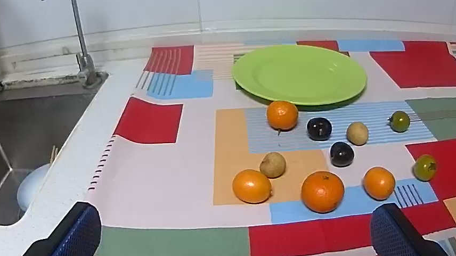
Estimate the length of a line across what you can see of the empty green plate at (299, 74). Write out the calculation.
True span ≈ 21.6 cm
Edge pixels: (231, 73), (366, 81)
Span in pixels = √((366 − 231)² + (81 − 73)²) = 135 px
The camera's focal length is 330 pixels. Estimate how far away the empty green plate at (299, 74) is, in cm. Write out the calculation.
Depth = focal length × true span ÷ span in pixels = 330 × 21.6 ÷ 135 = 52.8 cm
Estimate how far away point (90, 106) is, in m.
0.495
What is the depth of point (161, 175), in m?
0.352
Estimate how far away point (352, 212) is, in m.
0.294
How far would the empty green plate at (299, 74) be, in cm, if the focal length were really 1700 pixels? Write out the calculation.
Depth = focal length × true span ÷ span in pixels = 1700 × 21.6 ÷ 135 = 272.0 cm
